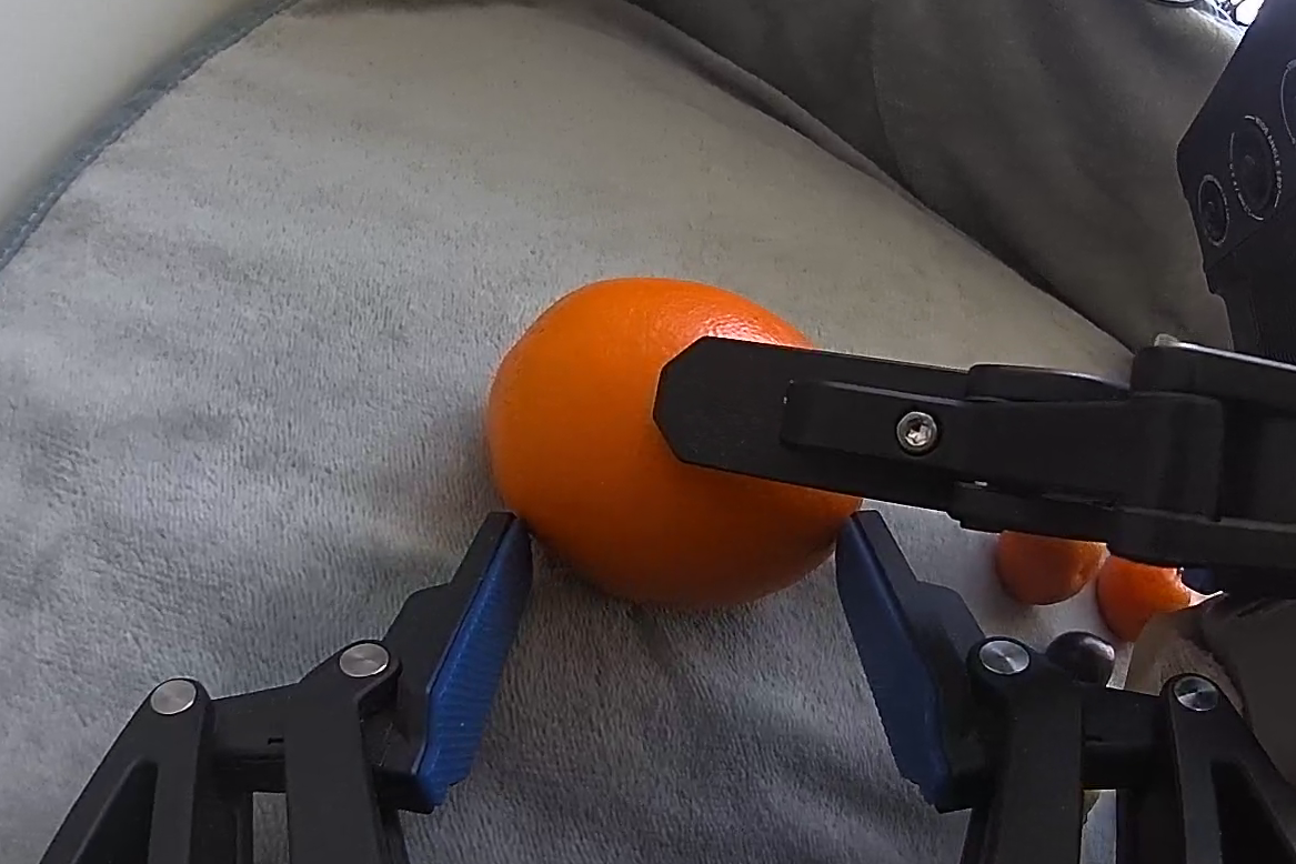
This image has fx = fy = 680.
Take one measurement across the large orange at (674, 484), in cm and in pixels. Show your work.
Physical span ≈ 6.1 cm
Opposite edges: (610, 281), (713, 605)
Apparent span = √((713 − 610)² + (605 − 281)²) = 340 px
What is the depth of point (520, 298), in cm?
17.2
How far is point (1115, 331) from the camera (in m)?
0.372
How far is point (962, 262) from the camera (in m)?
0.316
